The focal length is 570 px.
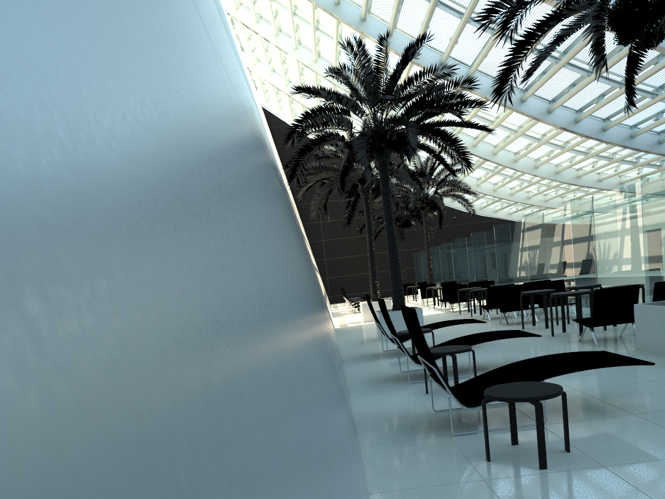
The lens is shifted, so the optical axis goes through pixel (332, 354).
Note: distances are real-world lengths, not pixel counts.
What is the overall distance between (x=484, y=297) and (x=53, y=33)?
766 inches

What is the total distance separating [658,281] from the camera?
32.4 ft

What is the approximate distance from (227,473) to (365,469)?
3741 mm

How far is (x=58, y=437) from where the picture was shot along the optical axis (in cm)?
37

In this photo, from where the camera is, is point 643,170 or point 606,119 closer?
point 606,119

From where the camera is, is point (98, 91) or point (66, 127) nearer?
point (66, 127)

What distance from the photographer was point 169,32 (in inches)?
68.1

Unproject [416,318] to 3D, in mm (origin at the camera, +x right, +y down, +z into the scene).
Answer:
(717, -309, 4828)

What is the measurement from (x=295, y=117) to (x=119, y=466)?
38522 mm

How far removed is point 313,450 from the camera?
5.56 ft

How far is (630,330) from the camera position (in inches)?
396

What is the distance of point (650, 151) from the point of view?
18673 mm

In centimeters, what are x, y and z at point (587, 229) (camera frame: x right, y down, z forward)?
(565, -279, 1256)

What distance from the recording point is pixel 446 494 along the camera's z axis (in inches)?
146

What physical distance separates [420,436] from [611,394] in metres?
2.21

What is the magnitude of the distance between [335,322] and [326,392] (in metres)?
17.2

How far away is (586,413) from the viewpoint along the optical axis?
5.19 m

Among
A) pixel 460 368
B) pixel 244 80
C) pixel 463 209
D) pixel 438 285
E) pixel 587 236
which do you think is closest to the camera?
pixel 460 368

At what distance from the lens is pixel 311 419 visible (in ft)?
6.36

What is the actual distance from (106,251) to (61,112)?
154 millimetres

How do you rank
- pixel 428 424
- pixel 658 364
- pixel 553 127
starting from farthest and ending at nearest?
pixel 553 127 > pixel 658 364 > pixel 428 424

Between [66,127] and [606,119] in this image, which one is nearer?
[66,127]

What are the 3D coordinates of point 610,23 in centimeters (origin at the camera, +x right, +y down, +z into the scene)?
(366, -437, 746)
